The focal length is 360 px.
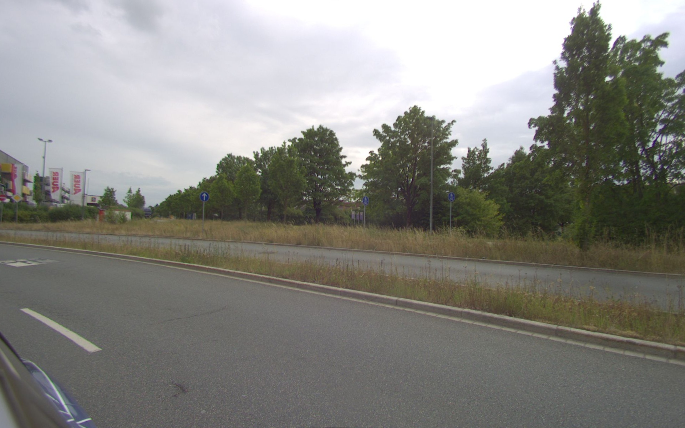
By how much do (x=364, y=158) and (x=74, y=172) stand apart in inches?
1752

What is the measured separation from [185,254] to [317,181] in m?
25.7

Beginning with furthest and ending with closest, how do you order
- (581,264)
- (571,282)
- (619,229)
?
(619,229) → (581,264) → (571,282)

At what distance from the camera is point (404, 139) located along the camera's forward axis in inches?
1089

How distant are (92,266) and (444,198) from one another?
2349cm

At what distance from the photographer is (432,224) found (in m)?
24.6

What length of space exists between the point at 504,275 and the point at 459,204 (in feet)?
57.0

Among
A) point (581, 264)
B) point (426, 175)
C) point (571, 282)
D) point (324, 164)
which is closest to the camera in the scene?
point (571, 282)

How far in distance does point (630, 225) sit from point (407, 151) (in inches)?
577

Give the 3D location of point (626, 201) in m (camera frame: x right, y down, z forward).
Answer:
(12.84, -0.49, 15.79)

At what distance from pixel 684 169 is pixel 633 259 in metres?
7.42

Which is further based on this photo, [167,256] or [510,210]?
[510,210]

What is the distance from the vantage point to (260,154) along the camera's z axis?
175 feet

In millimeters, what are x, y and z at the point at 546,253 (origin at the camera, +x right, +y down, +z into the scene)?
(6383, 1219, 10888)

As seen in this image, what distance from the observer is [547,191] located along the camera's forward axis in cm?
4108

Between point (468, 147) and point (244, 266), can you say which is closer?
point (244, 266)

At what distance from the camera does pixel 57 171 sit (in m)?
46.9

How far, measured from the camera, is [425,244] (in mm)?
13910

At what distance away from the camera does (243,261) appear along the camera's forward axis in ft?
33.7

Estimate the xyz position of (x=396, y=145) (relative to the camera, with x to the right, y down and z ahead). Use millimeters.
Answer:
(4504, -4906, 26785)

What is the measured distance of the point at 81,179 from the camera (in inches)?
1970

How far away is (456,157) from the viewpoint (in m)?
25.3

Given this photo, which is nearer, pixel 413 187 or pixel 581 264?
pixel 581 264
